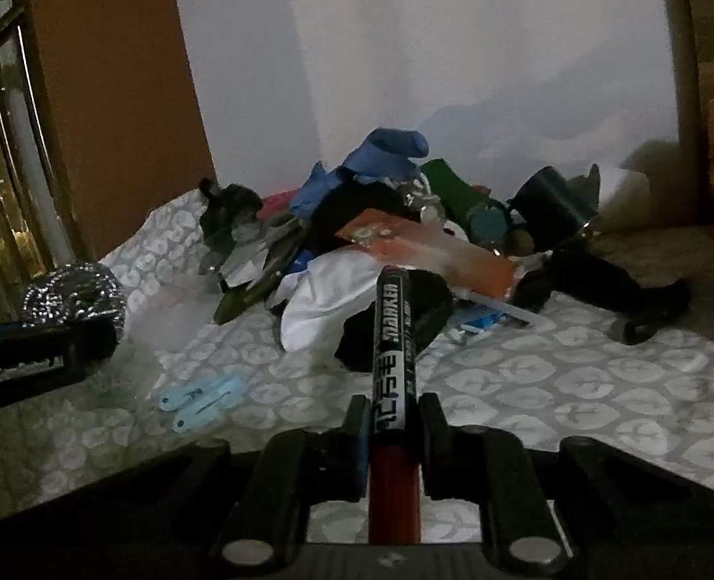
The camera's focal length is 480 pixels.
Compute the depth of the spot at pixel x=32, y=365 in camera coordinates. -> roughly 13.3 centimeters
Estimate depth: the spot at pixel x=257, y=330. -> roughly 32.7 centimeters
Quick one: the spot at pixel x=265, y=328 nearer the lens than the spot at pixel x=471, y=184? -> yes
